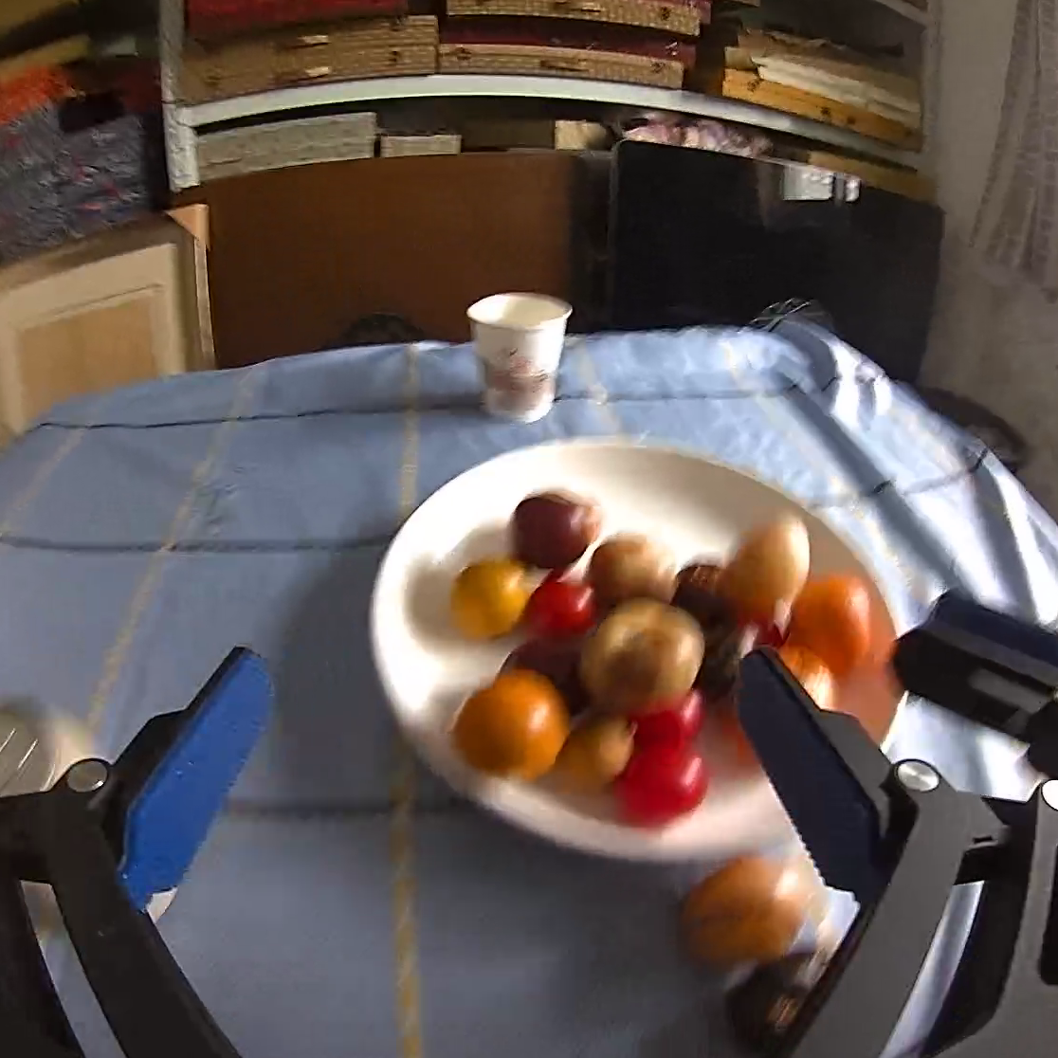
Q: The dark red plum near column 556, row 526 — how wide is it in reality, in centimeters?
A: 4.0 centimeters
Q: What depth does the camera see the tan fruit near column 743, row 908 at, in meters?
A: 0.141 meters
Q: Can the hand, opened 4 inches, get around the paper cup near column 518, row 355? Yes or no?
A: yes
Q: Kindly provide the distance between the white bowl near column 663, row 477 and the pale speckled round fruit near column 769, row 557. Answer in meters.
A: 0.124 meters
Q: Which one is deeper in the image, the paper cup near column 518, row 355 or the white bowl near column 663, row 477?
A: the paper cup
